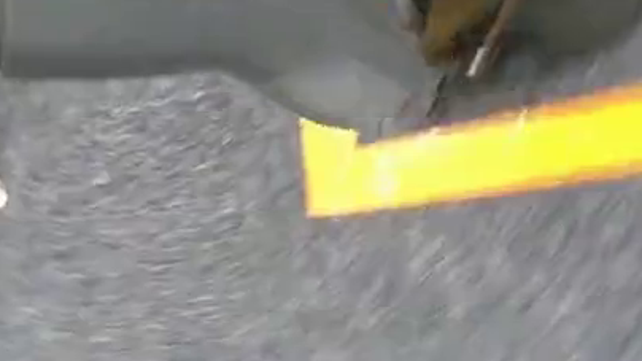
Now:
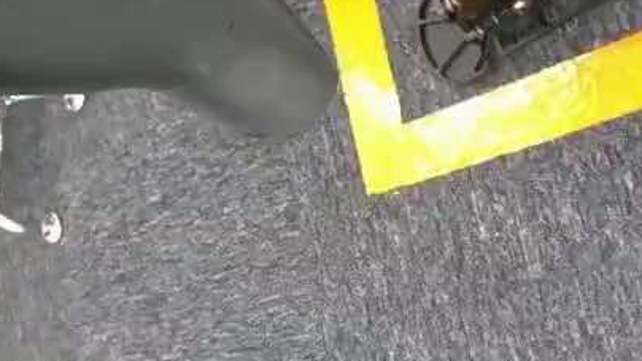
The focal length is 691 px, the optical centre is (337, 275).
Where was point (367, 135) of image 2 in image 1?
[318, 156]
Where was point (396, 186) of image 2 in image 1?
[340, 210]
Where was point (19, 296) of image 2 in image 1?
out of view
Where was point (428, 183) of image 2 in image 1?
[370, 212]
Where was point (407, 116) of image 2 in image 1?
[359, 145]
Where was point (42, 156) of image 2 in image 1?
out of view
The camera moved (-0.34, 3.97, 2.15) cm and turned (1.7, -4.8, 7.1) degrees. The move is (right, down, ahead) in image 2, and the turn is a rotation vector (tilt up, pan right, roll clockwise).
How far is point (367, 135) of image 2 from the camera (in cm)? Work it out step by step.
In image 1: (318, 156)
Lens distortion: small
Without the rotation = (318, 156) rotated by (-1.7, 4.8, -7.1) degrees = (362, 177)
Shift in y = 177 − 135 = 42 px
Pixels from centre = 177 − 275 = -98 px
Depth = (focal length × move down − pixels from centre × move ahead) / shift = (691 × 3.97 − (-98) × 2.15) / 42 = (2743.27 − (-210.7)) / 42 = 2953.97 / 42 = 70.3 cm
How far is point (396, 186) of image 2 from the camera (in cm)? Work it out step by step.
In image 1: (340, 210)
Lens distortion: small
Without the rotation = (340, 210) rotated by (-1.7, 4.8, -7.1) degrees = (391, 227)
Shift in y = 227 − 186 = 41 px
Pixels from centre = 227 − 275 = -48 px
Depth = (focal length × move down − pixels from centre × move ahead) / shift = (691 × 3.97 − (-48) × 2.15) / 41 = (2743.27 − (-103.2)) / 41 = 2846.47 / 41 = 69.4 cm
